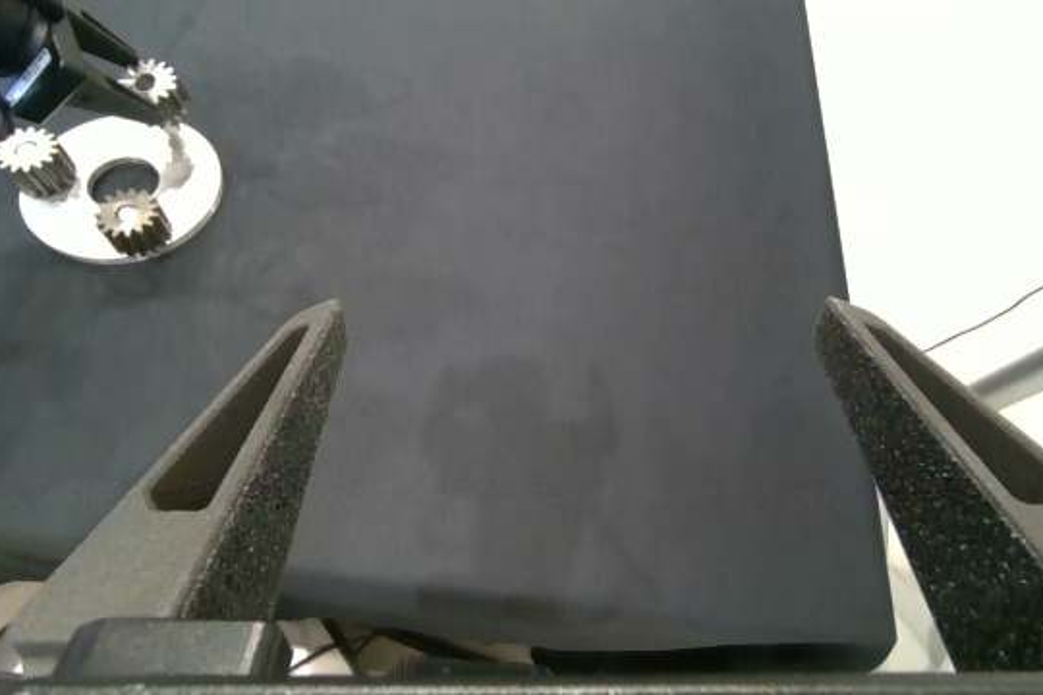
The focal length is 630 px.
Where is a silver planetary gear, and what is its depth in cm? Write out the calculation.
Position in the image: (28, 155)
Edge pixels: (16, 181), (59, 145)
Size in pixels = √((59 - 16)² + (181 - 145)²) = 56 px
Real size ≈ 3.7 cm
Depth = focal length · real size / size in pixels = 630 · 3.7 / 56 = 41.6 cm
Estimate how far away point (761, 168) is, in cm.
56.3
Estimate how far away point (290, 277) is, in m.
0.46
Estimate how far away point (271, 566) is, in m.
0.09
